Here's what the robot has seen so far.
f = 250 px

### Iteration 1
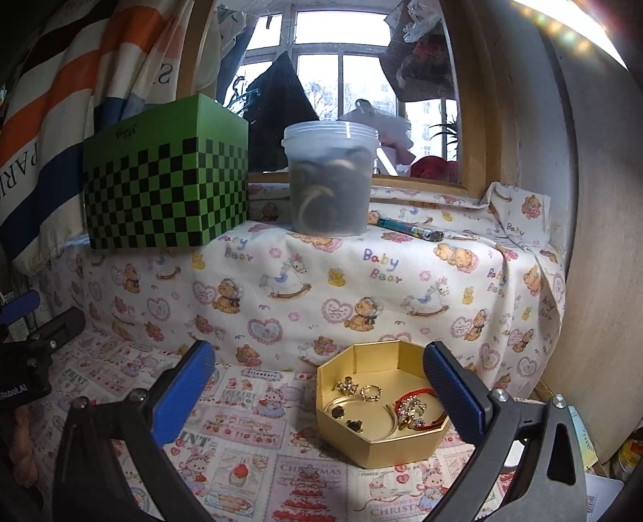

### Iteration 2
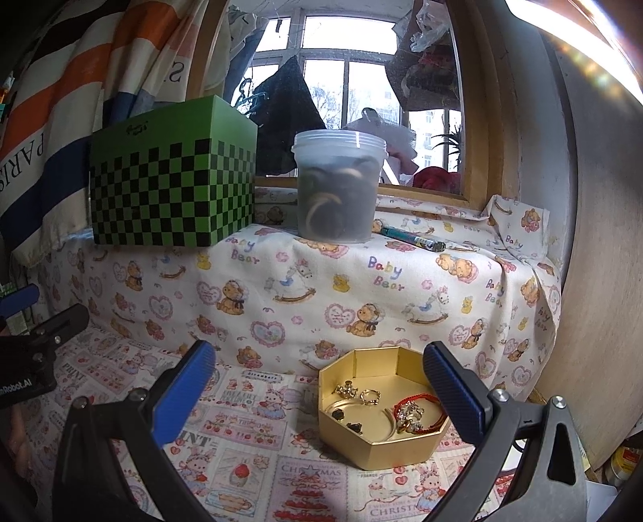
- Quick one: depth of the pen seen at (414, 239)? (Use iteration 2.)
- Approximately 24.0 centimetres.
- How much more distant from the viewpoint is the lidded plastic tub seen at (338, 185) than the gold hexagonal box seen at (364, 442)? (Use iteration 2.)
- Approximately 8.0 centimetres.
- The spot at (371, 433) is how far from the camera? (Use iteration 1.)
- Approximately 16.6 centimetres.
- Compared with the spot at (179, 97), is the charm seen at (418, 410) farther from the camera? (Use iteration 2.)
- No.
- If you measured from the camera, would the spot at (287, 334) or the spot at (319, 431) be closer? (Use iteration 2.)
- The spot at (319, 431).
